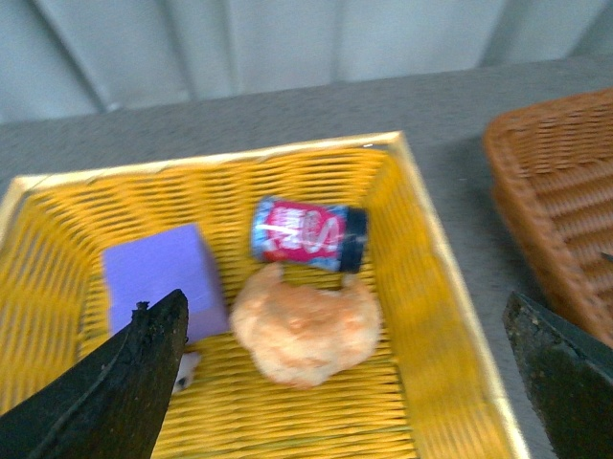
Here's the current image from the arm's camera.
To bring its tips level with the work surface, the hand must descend 18 centimeters.
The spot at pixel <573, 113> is 6 centimeters above the work surface.
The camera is 28 centimeters above the work surface.
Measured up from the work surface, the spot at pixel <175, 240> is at 7 centimeters.
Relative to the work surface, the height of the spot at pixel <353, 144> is 6 centimeters.
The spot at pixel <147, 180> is 5 centimeters above the work surface.
